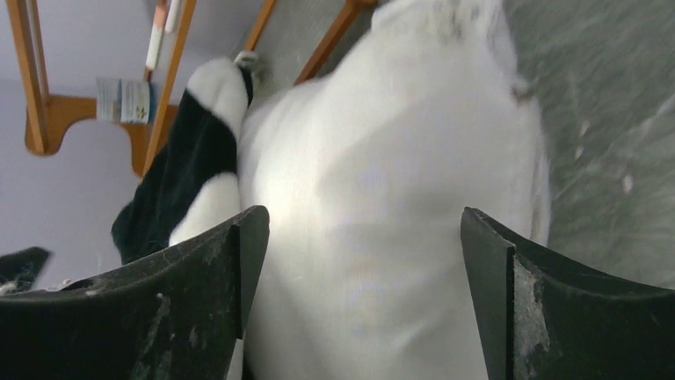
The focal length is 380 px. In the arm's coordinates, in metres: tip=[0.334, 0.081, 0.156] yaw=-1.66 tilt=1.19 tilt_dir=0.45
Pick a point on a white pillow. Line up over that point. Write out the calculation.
White pillow: pixel (399, 142)
Spot straight below the gripper: (445, 210)
Offset right in the image ≈ -0.016 m
Offset up in the image ≈ 0.033 m
Image right, in the arm's axes = (cos(yaw), sin(yaw)) = (cos(-1.66), sin(-1.66)) = (-0.089, -0.996)
Image up, in the arm's axes = (-sin(yaw), cos(yaw)) = (0.996, -0.089)
Move = offset right × image right + offset up × image up = -0.016 × (-0.089, -0.996) + 0.033 × (0.996, -0.089) = (0.034, 0.013) m
Target = tip + move = (0.334, 0.081) + (0.034, 0.013) = (0.368, 0.094) m
Distance to move = √(0.034² + 0.013²) = 0.036 m
Lined up before the move (within 0.02 m)? 0.036 ≥ 0.02, so no
